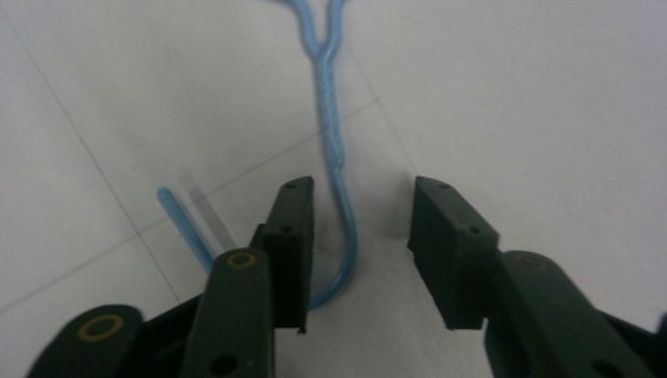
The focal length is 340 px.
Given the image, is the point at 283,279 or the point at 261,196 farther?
the point at 261,196

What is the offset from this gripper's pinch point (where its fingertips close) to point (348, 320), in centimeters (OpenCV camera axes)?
(-0.4, 3.8, 0.4)

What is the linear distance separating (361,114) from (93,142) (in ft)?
0.291

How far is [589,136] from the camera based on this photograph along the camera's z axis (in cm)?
10.8

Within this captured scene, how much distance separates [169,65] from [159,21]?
0.014 meters

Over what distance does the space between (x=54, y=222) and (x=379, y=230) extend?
0.364ft

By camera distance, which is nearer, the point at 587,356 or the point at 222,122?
the point at 587,356

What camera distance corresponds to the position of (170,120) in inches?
4.38

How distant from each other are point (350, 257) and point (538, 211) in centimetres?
6.3

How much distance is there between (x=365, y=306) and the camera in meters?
0.116

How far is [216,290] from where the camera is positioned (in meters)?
0.061

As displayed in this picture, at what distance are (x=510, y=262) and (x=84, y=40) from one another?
0.449 feet

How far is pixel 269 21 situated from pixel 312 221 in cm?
6.5

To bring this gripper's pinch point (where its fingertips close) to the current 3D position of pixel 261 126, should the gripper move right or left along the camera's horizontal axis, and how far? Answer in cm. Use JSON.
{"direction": "left", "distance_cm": 3.2}

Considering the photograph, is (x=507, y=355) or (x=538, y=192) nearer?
(x=507, y=355)

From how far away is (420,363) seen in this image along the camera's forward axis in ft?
0.385

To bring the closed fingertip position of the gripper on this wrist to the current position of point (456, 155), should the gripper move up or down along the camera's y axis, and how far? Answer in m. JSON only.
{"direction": "up", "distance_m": 0.017}

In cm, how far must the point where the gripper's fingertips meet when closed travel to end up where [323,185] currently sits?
1.4

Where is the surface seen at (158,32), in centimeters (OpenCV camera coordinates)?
(-5.6, -5.0, 10.8)

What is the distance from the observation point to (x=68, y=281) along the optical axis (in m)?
0.118

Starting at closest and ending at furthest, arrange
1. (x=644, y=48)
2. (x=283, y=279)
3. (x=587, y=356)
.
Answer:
(x=587, y=356)
(x=283, y=279)
(x=644, y=48)

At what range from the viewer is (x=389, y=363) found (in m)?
0.118

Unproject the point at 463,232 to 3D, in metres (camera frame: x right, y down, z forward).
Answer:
(0.025, 0.009, 0.067)

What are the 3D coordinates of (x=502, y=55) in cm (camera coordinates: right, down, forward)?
(5.3, -4.1, 10.6)

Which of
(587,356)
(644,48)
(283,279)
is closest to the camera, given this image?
(587,356)

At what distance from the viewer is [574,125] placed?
0.352 feet

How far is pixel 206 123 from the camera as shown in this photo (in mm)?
111
